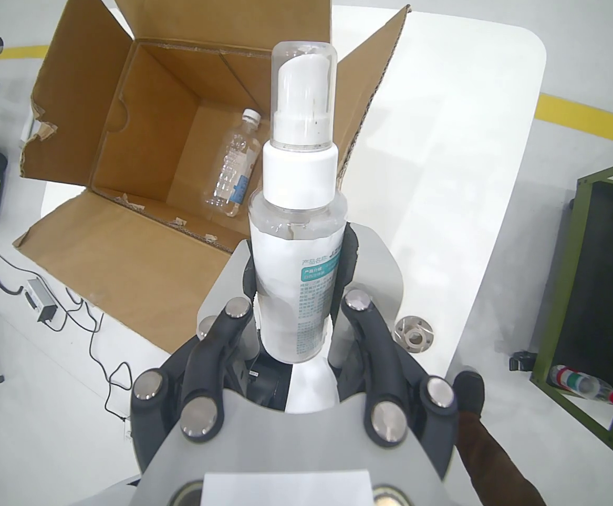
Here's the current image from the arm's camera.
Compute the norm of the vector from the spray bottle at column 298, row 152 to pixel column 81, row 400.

about 2.011m

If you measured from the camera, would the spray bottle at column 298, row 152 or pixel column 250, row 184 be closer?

the spray bottle at column 298, row 152

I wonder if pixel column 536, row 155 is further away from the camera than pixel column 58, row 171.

yes

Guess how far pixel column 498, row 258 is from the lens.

about 0.882m

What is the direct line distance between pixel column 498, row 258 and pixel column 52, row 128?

about 1.172m

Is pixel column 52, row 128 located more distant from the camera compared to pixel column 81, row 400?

no

